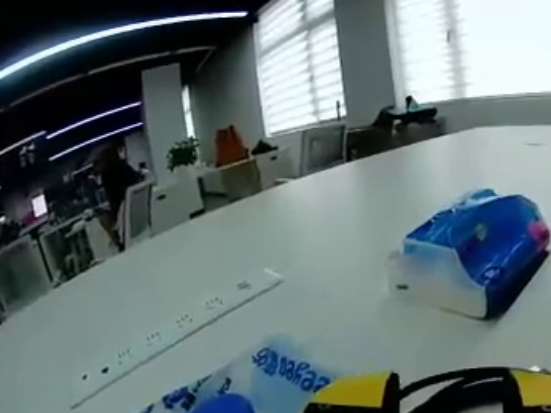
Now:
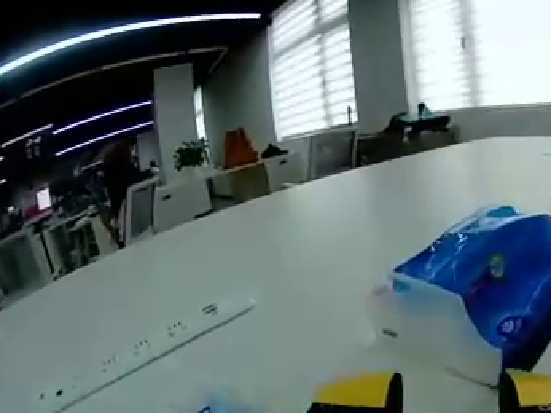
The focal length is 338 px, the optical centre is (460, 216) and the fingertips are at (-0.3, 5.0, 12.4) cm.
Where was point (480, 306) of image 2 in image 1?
[470, 258]
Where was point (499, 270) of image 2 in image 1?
[482, 234]
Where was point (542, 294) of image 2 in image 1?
[517, 253]
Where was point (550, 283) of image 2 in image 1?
[523, 245]
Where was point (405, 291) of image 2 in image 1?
[413, 252]
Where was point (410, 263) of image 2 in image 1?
[417, 231]
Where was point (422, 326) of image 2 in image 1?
[427, 278]
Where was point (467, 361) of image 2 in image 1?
[459, 300]
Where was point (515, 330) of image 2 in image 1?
[495, 276]
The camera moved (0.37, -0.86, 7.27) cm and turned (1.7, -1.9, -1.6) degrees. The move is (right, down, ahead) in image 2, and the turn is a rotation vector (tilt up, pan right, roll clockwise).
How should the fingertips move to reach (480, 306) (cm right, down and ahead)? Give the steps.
Same point in image 1: (470, 258)
Lens distortion: small
Corrected for the turn = (470, 258) rotated by (-1.7, 1.9, 1.6) degrees = (480, 269)
Parallax in y = 269 - 306 = -37 px
Pixels from centre = 269 - 216 = 53 px
Depth = (focal length × move down - pixels from centre × move ahead) / parallax = (338 × (-0.86) - 53 × 7.27) / (-37) = (-290.68 - 385.31) / (-37) = -675.99 / (-37) = 18.3 cm
Right of the camera = (x - centre x) × depth / focal length = (480 - 460) × 18.3 / 338 = 1.1 cm
Down from the camera = (y - centre y) × depth / focal length = (306 - 216) × 18.3 / 338 = 4.9 cm
Offset = (right, down, depth) - fingertips = (1.1, 4.9, 18.3) - (-0.3, 5.0, 12.4) = (1.4, -0.1, 5.9) cm
Between the fingers? no
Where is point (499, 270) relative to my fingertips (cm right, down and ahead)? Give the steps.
Same point in image 1: (482, 234)
Lens distortion: small
Corrected for the turn = (482, 234) rotated by (-1.7, 1.9, 1.6) degrees = (493, 245)
Parallax in y = 245 - 270 = -25 px
Pixels from centre = 245 - 216 = 29 px
Depth = (focal length × move down - pixels from centre × move ahead) / parallax = (338 × (-0.86) - 29 × 7.27) / (-25) = (-290.68 - 210.83) / (-25) = -501.51 / (-25) = 20.1 cm
Right of the camera = (x - centre x) × depth / focal length = (499 - 460) × 20.1 / 338 = 2.3 cm
Down from the camera = (y - centre y) × depth / focal length = (270 - 216) × 20.1 / 338 = 3.2 cm
Offset = (right, down, depth) - fingertips = (2.3, 3.2, 20.1) - (-0.3, 5.0, 12.4) = (2.6, -1.8, 7.7) cm
Between the fingers? no
